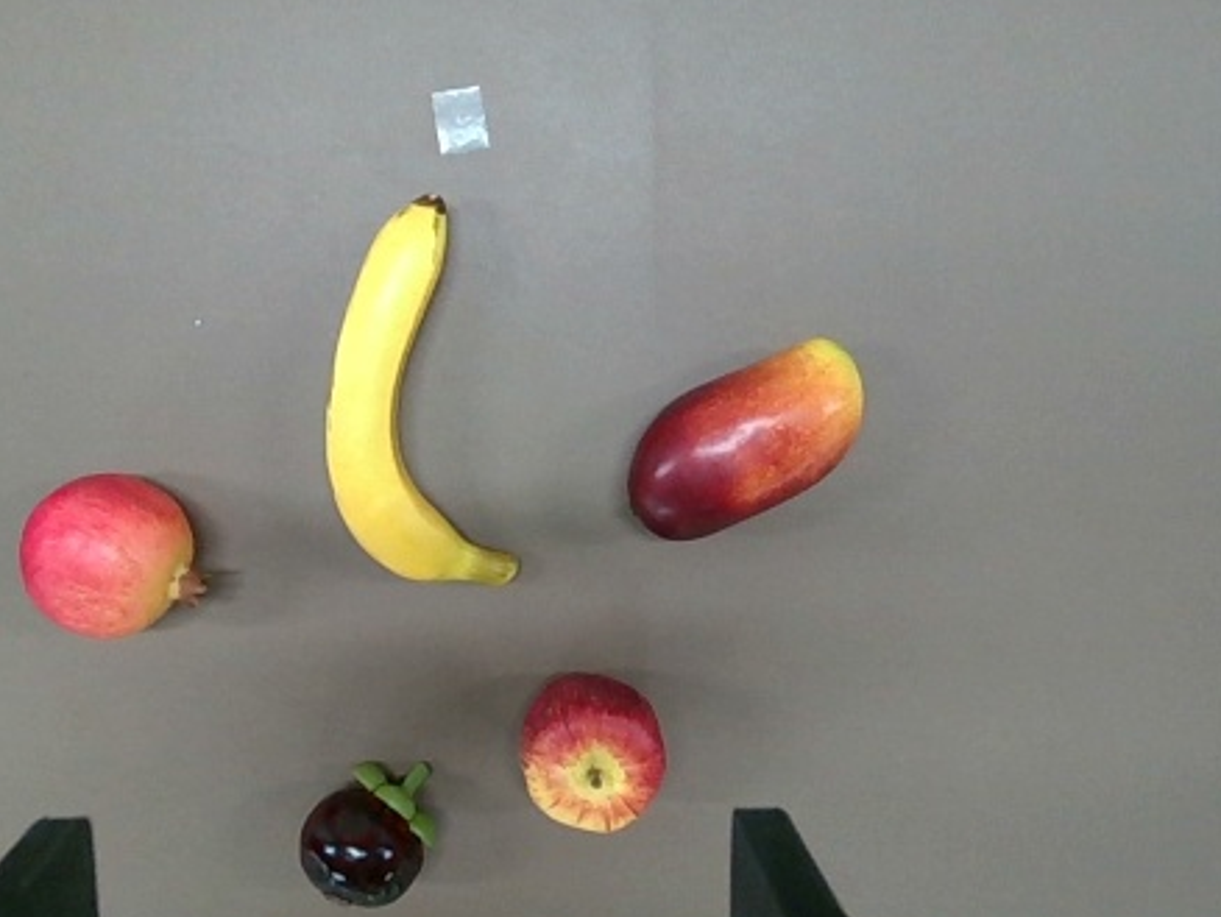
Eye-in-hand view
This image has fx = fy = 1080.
<question>To find the banana in a copy of this photo rotated 180 degrees, should you look on the left or right?</question>
<answer>right</answer>
<question>To hide the banana, which half of the photo should you cover, the right or left?</question>
<answer>left</answer>
